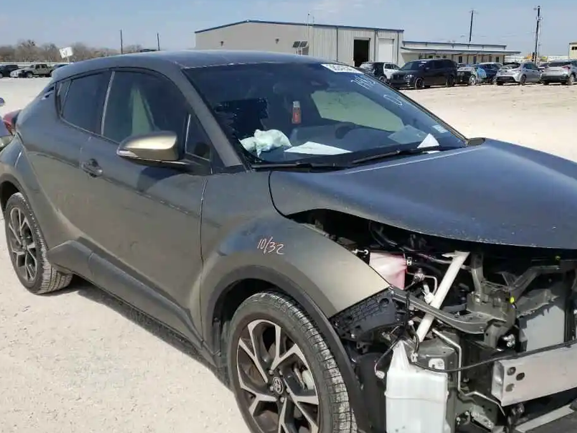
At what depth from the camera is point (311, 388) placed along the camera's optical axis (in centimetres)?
260

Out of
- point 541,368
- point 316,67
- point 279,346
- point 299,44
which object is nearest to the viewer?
point 541,368

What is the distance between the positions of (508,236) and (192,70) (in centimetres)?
200

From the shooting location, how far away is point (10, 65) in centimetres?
6560

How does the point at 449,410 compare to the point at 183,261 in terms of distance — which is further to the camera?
the point at 183,261

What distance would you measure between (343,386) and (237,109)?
155cm

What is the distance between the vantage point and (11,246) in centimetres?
532

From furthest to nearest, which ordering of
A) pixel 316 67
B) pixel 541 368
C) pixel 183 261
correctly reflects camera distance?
pixel 316 67, pixel 183 261, pixel 541 368

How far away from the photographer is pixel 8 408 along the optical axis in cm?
344

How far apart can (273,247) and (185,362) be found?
5.01 ft

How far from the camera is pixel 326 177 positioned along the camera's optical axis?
277 cm

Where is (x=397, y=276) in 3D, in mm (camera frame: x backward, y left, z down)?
(-2502, -437, 242)

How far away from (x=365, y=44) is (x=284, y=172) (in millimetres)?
65168

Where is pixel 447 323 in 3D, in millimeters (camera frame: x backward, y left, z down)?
(-2330, -596, 404)

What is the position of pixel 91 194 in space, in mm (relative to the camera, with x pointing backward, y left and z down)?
(-3925, 1191, -130)

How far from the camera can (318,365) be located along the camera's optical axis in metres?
2.46

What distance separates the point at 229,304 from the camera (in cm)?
307

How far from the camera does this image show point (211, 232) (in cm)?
299

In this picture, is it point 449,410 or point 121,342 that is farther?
point 121,342

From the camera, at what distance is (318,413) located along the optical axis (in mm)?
2550

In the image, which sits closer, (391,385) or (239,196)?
(391,385)

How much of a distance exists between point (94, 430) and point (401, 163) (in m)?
2.02

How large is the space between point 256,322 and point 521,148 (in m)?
1.94
